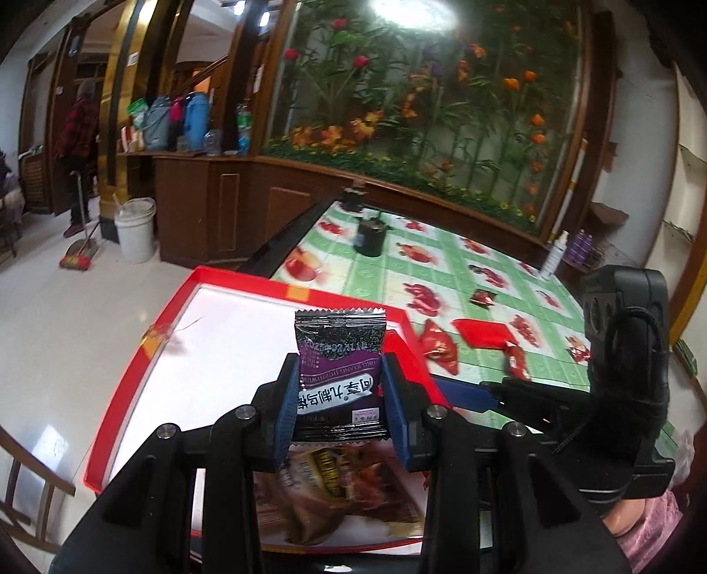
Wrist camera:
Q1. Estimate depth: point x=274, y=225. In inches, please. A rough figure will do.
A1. 61

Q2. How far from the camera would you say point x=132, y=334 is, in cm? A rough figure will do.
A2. 105

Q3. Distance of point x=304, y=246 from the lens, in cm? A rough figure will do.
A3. 46

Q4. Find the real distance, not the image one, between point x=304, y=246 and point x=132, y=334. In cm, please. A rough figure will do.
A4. 117

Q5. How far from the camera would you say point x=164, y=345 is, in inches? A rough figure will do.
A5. 8

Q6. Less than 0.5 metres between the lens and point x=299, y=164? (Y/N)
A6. N

